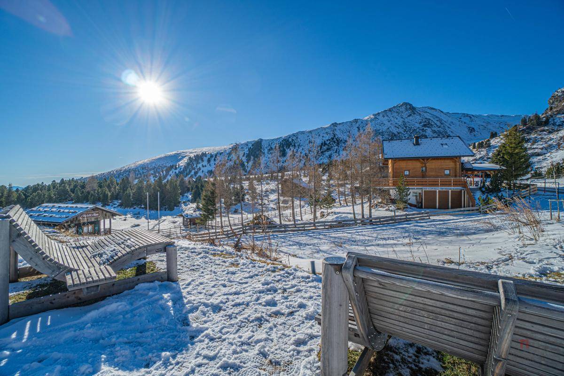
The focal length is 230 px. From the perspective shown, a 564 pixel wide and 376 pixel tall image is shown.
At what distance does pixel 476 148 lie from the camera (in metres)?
74.2

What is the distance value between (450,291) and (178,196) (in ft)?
228

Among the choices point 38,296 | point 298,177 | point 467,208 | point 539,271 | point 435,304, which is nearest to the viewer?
point 435,304

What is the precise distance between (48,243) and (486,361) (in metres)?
7.19

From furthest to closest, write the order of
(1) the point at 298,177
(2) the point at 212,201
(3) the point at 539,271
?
(2) the point at 212,201 > (1) the point at 298,177 > (3) the point at 539,271

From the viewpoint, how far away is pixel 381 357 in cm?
307

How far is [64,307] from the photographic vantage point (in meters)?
4.10

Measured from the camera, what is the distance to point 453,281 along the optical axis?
1853mm

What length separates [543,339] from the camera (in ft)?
4.76

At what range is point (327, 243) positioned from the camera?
47.8 ft

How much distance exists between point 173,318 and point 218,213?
36.7 meters

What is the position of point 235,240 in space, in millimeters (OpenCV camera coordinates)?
(-3464, 3921, 17109)

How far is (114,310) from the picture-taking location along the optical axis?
4000mm

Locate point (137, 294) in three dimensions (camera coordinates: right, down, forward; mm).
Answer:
(-2911, 2152, 4621)

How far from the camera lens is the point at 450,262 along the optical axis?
25.1 ft

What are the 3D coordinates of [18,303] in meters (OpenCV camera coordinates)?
(-4.30, 1.89, 3.74)

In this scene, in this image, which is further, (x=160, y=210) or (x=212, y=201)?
(x=160, y=210)

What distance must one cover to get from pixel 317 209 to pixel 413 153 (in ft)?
53.1

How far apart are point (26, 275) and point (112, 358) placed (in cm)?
505

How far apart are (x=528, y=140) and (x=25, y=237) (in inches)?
3879

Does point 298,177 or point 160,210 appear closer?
point 298,177

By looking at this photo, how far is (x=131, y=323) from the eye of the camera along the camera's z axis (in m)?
3.71
